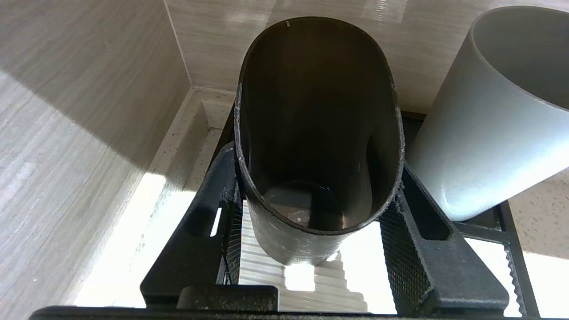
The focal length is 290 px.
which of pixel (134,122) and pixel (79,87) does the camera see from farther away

pixel (134,122)

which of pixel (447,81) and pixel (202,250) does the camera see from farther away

pixel (447,81)

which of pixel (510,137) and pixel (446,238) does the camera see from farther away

pixel (510,137)

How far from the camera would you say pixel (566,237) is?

0.259 metres

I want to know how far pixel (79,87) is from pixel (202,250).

0.144 metres

